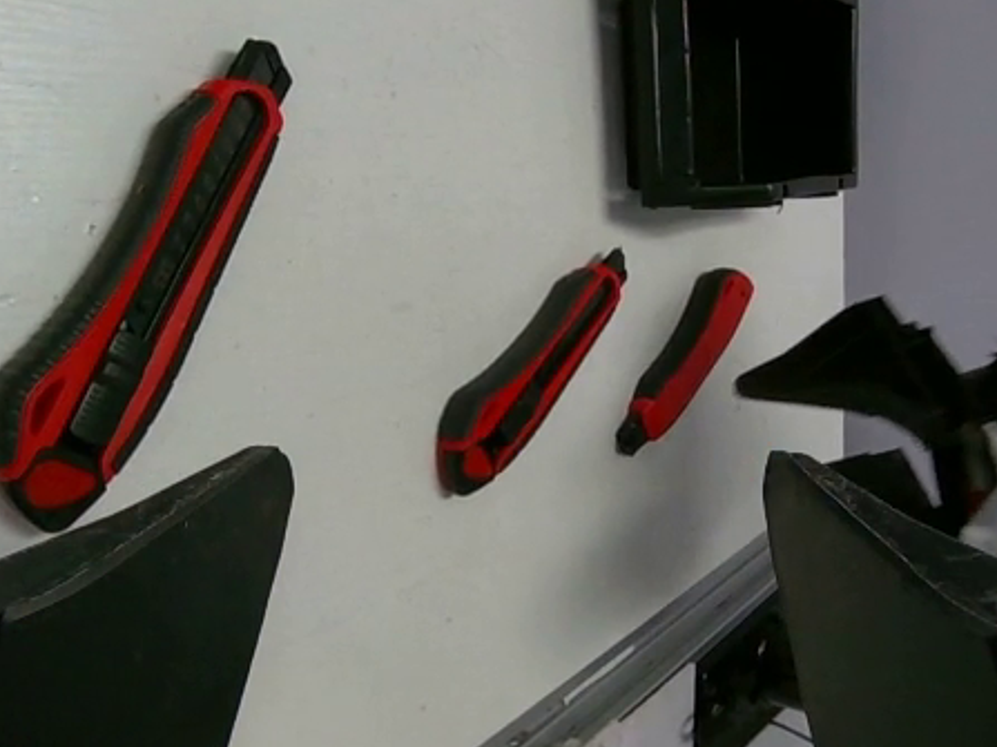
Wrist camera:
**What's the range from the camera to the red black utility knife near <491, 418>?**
15 inches

